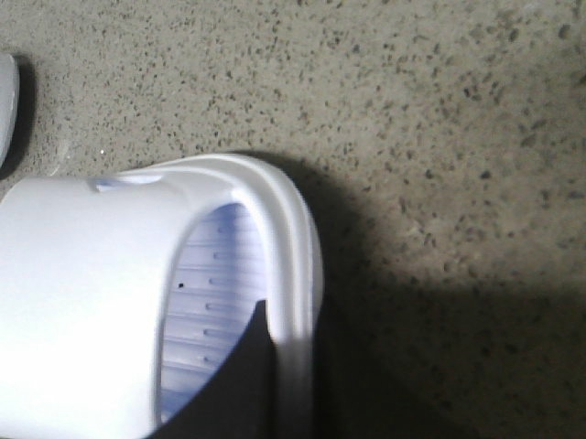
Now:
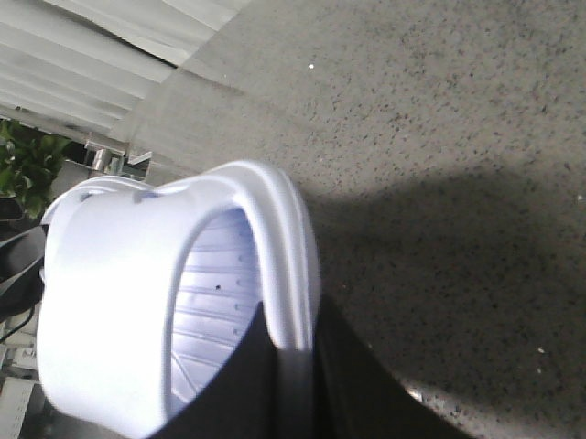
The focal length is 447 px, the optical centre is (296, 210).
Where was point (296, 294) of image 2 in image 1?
moved
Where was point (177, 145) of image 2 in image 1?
out of view
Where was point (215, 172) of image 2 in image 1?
moved
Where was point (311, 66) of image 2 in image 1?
out of view
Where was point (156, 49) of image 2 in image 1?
out of view
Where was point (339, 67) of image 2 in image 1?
out of view
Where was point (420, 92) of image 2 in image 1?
out of view
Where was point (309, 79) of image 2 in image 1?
out of view
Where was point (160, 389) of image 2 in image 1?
moved
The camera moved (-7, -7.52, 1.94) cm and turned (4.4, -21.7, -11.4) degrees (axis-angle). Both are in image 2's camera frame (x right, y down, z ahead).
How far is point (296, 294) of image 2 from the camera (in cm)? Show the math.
In image 1: it moved, so can't triangulate
Estimated depth: about 9.5 cm
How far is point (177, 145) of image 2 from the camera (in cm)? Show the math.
In image 1: out of view, so can't triangulate
Estimated depth: about 74.2 cm
